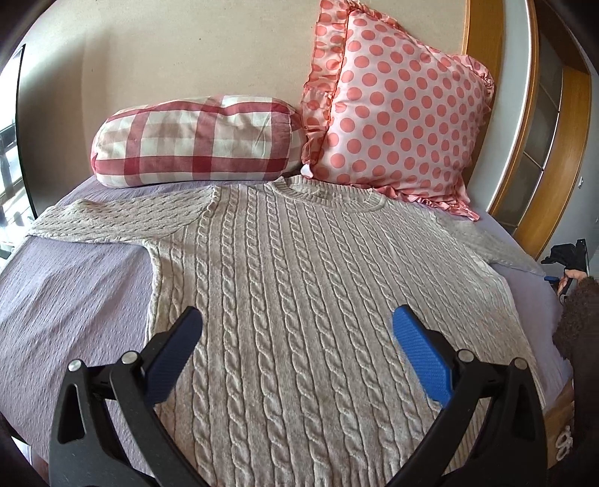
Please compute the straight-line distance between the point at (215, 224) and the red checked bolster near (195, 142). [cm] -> 16.0 cm
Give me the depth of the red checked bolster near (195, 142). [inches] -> 12.8 in
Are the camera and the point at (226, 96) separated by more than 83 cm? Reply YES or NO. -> NO
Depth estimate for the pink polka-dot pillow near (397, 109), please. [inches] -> 14.2 in
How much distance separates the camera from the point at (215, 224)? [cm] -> 28.2 cm
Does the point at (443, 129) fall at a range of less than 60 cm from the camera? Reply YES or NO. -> YES
